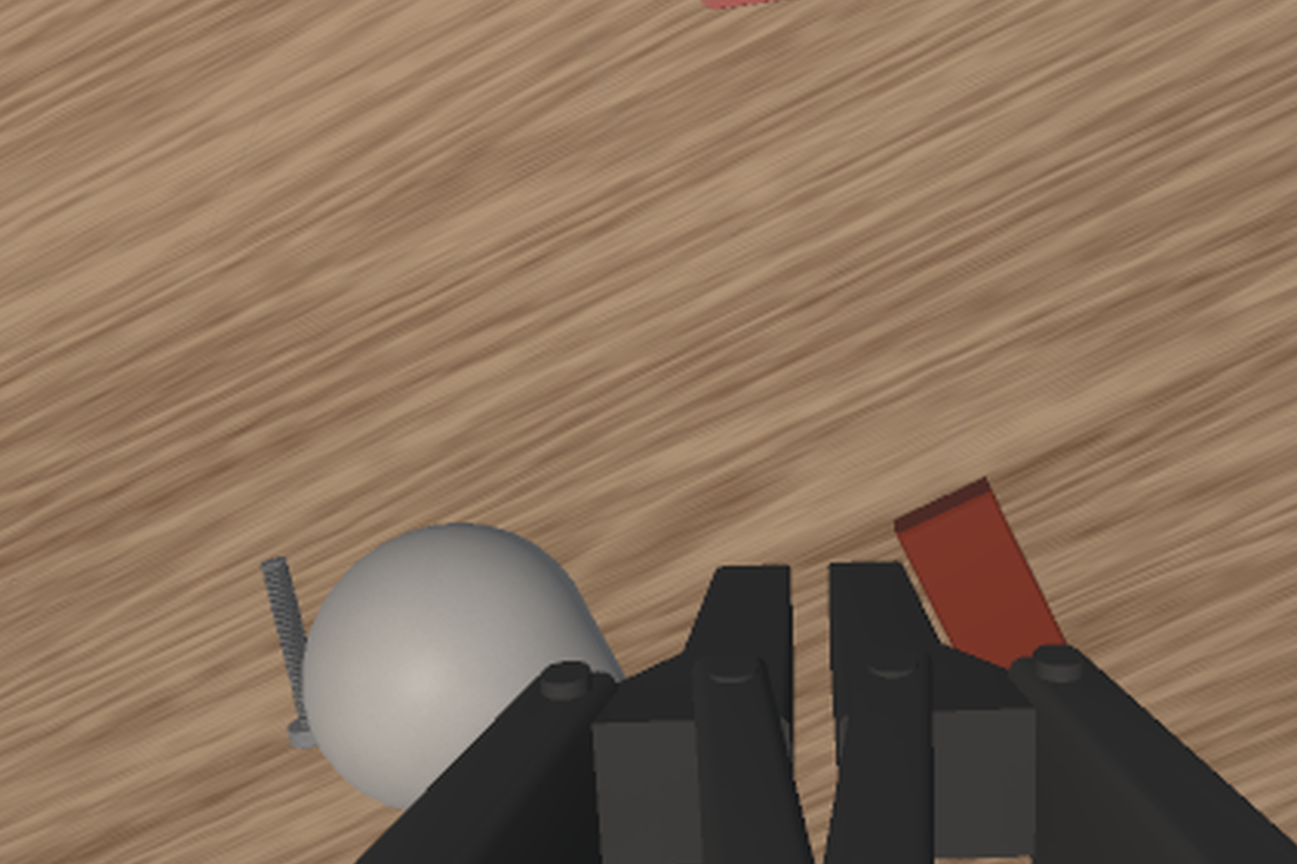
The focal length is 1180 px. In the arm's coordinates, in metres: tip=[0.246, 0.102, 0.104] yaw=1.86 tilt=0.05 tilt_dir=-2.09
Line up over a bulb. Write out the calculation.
Bulb: at (434, 650)
Spot straight below the gripper: (824, 403)
Error right in the image ≈ -0.072 m
Error up in the image ≈ -0.034 m
Image right, in the arm's axes = (cos(yaw), sin(yaw)) = (cos(1.86), sin(1.86)) = (-0.285, 0.958)
Image up, in the arm's axes = (-sin(yaw), cos(yaw)) = (-0.958, -0.285)
Move = error right * image right + error up * image up = -0.072 * (-0.285, 0.958) + (-0.034) * (-0.958, -0.285) = (0.053, -0.059) m
Target = tip + move = (0.246, 0.102) + (0.053, -0.059) = (0.299, 0.043) m
Distance to move = sqrt(0.053^2 + (-0.059)^2) = 0.079 m
Already lined up (within 0.02 m)? 0.079 >= 0.02, so no
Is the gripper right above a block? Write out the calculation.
Block: at (978, 576)
Spot straight below the gripper: (824, 403)
Error right in the image ≈ 0.033 m
Error up in the image ≈ -0.037 m
Image right, in the arm's axes = (cos(yaw), sin(yaw)) = (cos(1.86), sin(1.86)) = (-0.285, 0.958)
Image up, in the arm's axes = (-sin(yaw), cos(yaw)) = (-0.958, -0.285)
Move = error right * image right + error up * image up = 0.033 * (-0.285, 0.958) + (-0.037) * (-0.958, -0.285) = (0.026, 0.042) m
Target = tip + move = (0.246, 0.102) + (0.026, 0.042) = (0.272, 0.144) m
Distance to move = sqrt(0.026^2 + 0.042^2) = 0.049 m
Lined up (within 0.02 m)? 0.049 >= 0.02, so no
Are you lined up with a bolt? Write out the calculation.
Bolt: at (290, 641)
Spot straight below the gripper: (824, 403)
Error right in the image ≈ -0.122 m
Error up in the image ≈ -0.051 m
Image right, in the arm's axes = (cos(yaw), sin(yaw)) = (cos(1.86), sin(1.86)) = (-0.285, 0.958)
Image up, in the arm's axes = (-sin(yaw), cos(yaw)) = (-0.958, -0.285)
Move = error right * image right + error up * image up = -0.122 * (-0.285, 0.958) + (-0.051) * (-0.958, -0.285) = (0.084, -0.102) m
Target = tip + move = (0.246, 0.102) + (0.084, -0.102) = (0.330, 0.000) m
Distance to move = sqrt(0.084^2 + (-0.102)^2) = 0.132 m
Lined up (within 0.02 m)? 0.132 >= 0.02, so no
